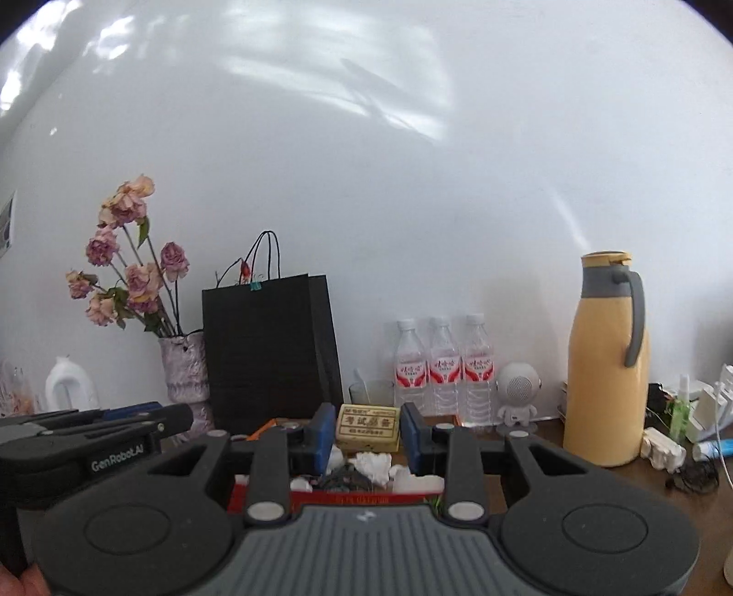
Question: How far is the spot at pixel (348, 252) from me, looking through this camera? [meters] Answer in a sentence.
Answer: From where the picture was taken, the spot at pixel (348, 252) is about 0.653 metres away.

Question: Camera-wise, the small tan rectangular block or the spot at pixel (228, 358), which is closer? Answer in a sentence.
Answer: When the small tan rectangular block and the spot at pixel (228, 358) are compared by distance to the camera, the closer is the small tan rectangular block.

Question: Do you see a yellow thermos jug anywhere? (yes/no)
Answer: yes

